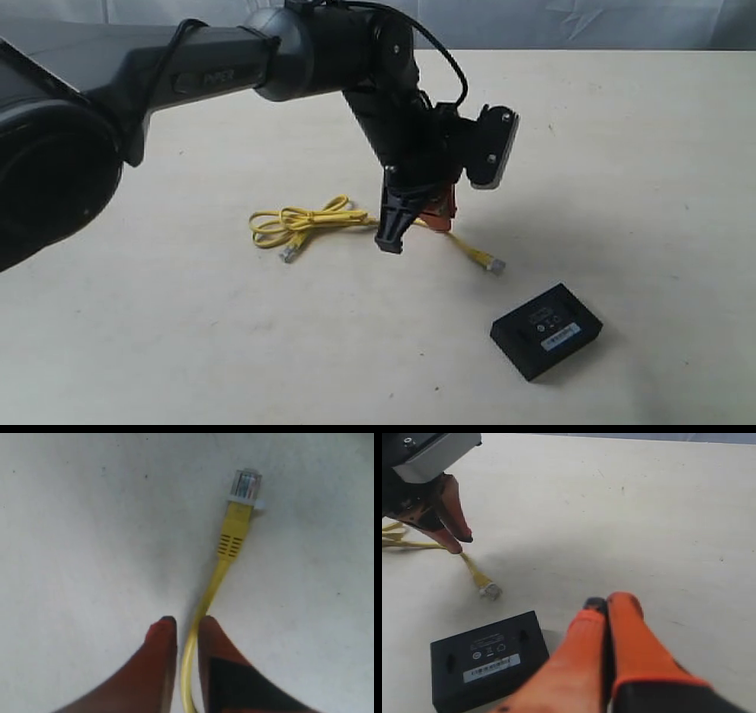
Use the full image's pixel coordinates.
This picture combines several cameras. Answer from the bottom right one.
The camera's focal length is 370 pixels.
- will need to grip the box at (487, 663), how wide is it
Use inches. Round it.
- 2 inches
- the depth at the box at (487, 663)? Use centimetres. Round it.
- 28 centimetres
